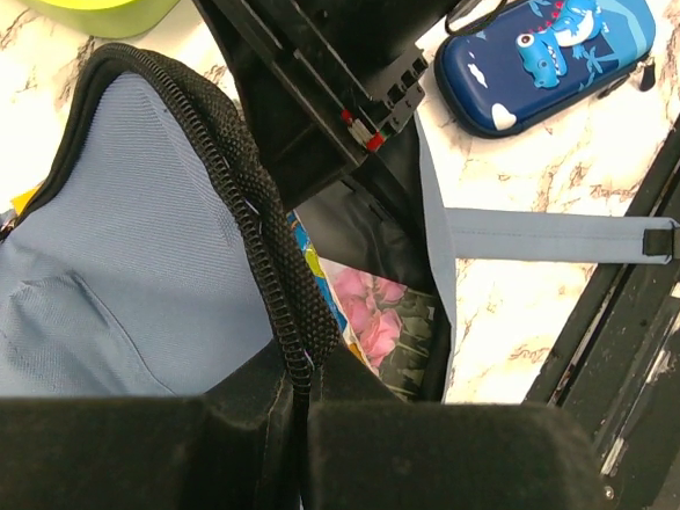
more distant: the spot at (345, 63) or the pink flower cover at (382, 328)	The pink flower cover at (382, 328).
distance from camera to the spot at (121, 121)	0.141 m.
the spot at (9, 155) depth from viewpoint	0.338 m.
